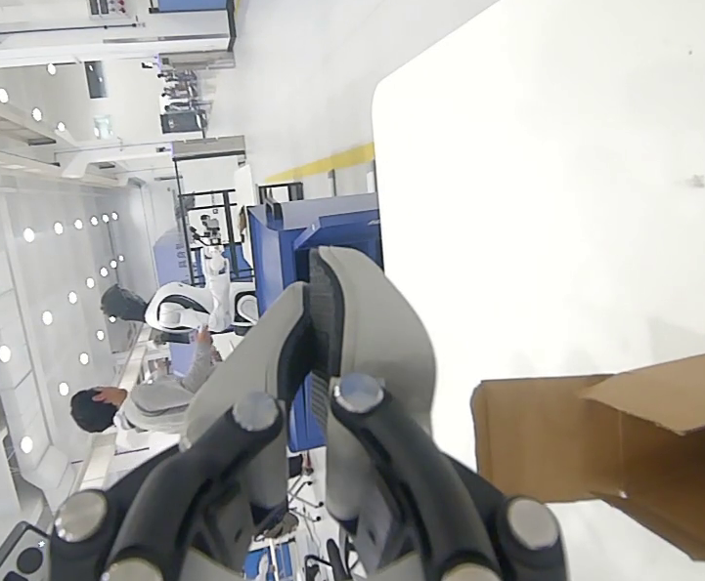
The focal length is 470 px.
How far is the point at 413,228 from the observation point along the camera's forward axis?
682 mm

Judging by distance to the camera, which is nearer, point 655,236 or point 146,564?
point 146,564

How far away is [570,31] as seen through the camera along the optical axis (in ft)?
1.259

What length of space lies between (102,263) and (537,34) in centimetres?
710.3

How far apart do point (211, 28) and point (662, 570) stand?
19.059ft

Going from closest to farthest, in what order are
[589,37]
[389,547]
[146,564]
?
[146,564] < [389,547] < [589,37]

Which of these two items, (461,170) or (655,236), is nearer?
(655,236)

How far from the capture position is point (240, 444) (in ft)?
0.265

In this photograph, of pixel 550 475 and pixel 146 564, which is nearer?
pixel 146 564

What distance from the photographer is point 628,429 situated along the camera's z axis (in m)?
0.308

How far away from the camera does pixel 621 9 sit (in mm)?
339

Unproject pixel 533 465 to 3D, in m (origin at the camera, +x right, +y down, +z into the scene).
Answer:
(0.112, 0.105, 0.298)

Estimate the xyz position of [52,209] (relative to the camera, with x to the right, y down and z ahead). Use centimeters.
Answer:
(-422.6, -118.4, 618.5)

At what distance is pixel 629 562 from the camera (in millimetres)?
411

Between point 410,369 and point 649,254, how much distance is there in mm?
325

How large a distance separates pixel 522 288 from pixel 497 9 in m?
0.272

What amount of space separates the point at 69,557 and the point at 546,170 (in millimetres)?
452

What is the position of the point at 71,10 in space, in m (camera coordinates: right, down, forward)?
(-2.773, -2.859, 4.245)

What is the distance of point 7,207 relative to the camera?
19.133 feet

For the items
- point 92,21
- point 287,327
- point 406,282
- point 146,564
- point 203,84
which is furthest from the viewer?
point 203,84

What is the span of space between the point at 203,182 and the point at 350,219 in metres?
5.092

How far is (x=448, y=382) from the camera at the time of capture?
652 millimetres

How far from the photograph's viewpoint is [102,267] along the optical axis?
21.176ft
